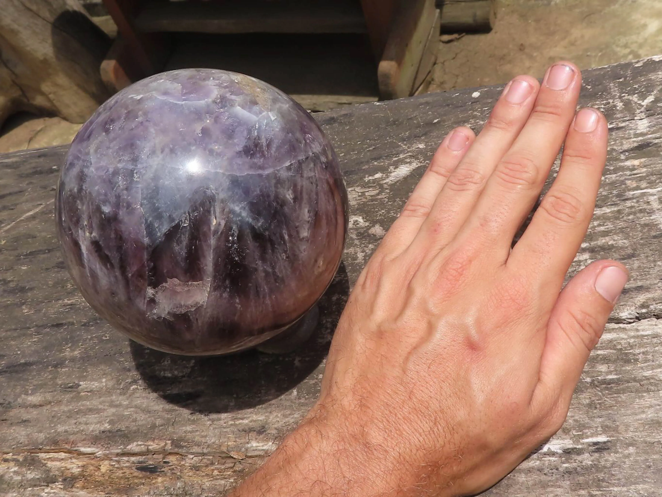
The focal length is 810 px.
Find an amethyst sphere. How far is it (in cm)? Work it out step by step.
Location: (200, 212)
Opposite edges: (57, 188), (343, 236)
Size in pixels = √((343 - 57)² + (236 - 188)²) = 290 px
Physical size ≈ 13.0 cm
Distance = focal length × physical size / size in pixels = 810 × 13.0 / 290 = 36.3 cm
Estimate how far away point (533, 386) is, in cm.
35.8
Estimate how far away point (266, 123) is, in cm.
36.6
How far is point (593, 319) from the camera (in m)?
0.368
